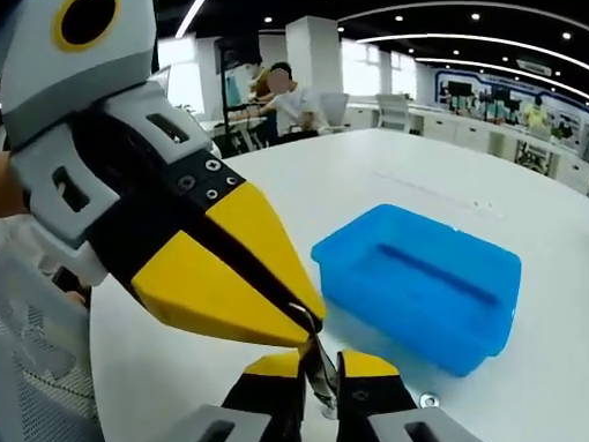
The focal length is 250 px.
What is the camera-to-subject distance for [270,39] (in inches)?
143.67

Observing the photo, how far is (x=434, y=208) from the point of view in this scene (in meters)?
0.354

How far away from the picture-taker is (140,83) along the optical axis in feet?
0.283

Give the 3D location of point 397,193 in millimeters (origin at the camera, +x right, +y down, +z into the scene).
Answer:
(186, -52, 413)

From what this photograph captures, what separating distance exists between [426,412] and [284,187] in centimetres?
45.2

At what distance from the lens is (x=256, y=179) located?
53.8 cm

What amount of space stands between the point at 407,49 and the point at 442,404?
6.454 meters

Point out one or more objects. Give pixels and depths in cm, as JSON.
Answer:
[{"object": "tweezers", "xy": [319, 368], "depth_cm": 8.0}]

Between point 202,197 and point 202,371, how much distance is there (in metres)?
0.166

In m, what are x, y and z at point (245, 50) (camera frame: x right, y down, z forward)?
(-0.390, -1.243, 1.437)

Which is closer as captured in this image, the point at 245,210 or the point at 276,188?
the point at 245,210

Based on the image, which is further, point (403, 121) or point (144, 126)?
point (403, 121)

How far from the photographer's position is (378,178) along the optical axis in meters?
0.482

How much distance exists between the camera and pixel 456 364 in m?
0.123

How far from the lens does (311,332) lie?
0.065 metres

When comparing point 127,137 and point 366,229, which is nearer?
point 127,137

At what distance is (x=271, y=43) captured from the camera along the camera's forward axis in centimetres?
369.1

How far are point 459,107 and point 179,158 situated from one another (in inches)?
207.78
